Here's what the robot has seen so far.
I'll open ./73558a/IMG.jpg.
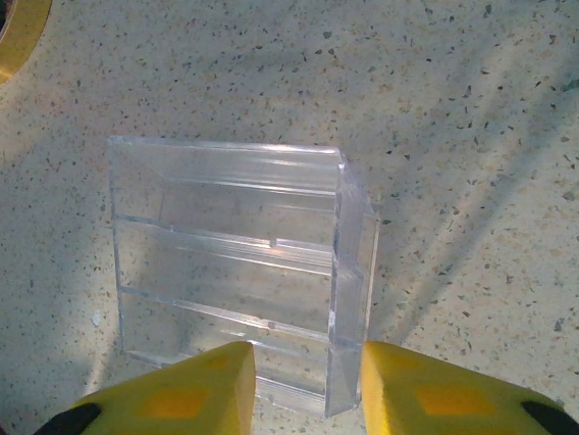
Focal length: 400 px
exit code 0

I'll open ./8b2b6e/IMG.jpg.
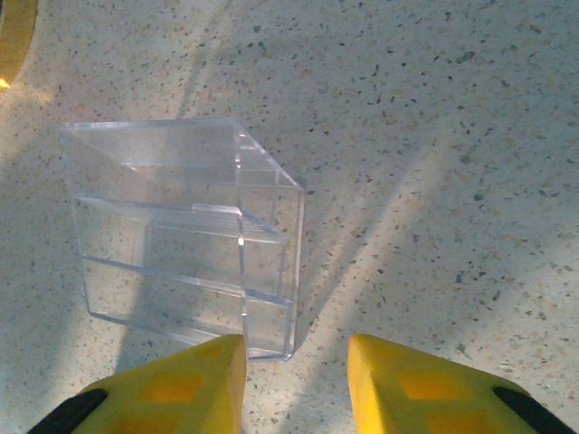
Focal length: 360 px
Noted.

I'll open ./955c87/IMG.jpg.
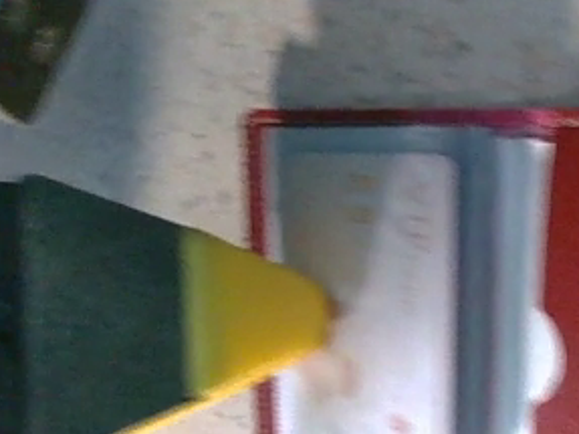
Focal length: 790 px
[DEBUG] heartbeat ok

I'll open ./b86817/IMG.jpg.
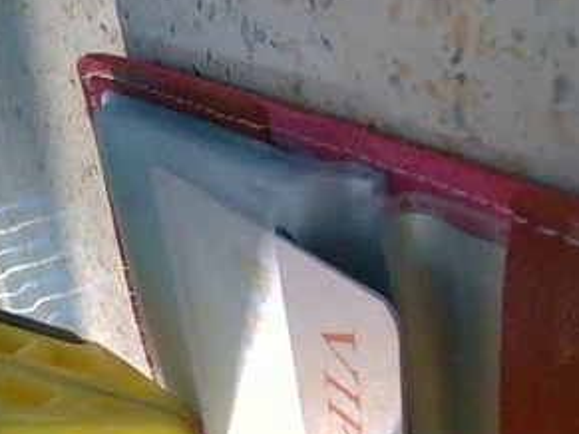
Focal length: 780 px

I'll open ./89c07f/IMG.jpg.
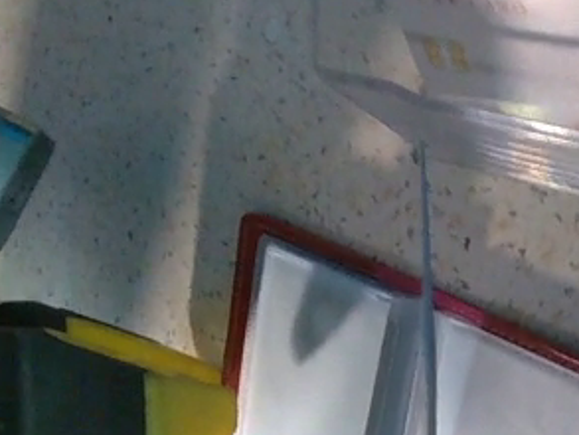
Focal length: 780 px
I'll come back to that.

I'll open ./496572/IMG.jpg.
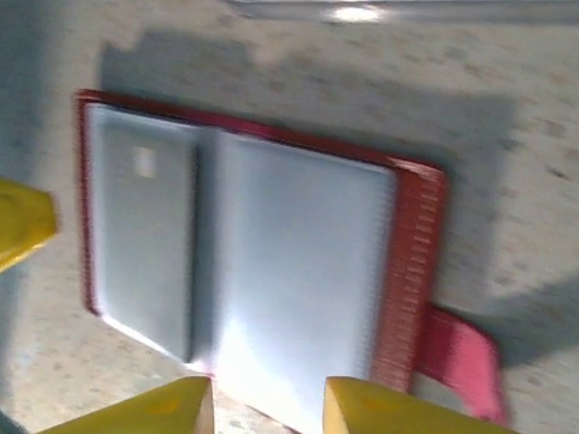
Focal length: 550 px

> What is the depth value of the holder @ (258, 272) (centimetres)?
About 18.3 centimeters.
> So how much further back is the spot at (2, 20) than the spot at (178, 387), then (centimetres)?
About 17.0 centimeters.
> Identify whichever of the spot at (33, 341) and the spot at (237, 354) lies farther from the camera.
The spot at (33, 341).
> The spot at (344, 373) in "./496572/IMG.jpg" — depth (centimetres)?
About 17.2 centimeters.
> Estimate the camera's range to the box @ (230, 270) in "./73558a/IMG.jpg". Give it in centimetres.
About 21.8 centimeters.
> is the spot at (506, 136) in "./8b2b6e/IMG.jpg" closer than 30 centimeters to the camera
Yes.
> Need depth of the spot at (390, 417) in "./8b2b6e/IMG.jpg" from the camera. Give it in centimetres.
About 5.7 centimeters.
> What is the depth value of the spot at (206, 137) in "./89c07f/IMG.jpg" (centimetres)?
About 29.4 centimeters.
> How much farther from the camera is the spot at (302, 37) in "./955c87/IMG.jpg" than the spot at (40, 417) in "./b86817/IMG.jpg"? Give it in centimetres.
10.1 centimeters.
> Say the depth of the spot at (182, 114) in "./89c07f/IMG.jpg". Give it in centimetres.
About 30.3 centimeters.
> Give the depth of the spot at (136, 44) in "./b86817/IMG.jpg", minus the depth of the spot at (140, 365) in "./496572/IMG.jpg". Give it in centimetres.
-11.4 centimeters.
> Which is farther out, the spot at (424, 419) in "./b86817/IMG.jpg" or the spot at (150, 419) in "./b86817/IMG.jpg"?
The spot at (150, 419) in "./b86817/IMG.jpg".
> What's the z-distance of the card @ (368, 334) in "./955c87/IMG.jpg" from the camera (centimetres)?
About 19.4 centimeters.
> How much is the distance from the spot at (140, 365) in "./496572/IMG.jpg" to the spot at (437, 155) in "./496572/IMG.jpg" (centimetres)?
About 17.3 centimeters.
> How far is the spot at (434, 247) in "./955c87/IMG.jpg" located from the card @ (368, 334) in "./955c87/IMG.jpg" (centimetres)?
About 3.0 centimeters.
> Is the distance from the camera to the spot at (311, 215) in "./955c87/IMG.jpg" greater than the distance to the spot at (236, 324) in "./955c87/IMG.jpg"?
Yes.
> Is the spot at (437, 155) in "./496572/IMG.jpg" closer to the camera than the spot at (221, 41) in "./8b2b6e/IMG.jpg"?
Yes.
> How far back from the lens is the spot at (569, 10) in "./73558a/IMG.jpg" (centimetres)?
About 15.4 centimeters.
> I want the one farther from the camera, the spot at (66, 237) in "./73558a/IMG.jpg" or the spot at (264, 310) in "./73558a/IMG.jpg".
The spot at (66, 237) in "./73558a/IMG.jpg".
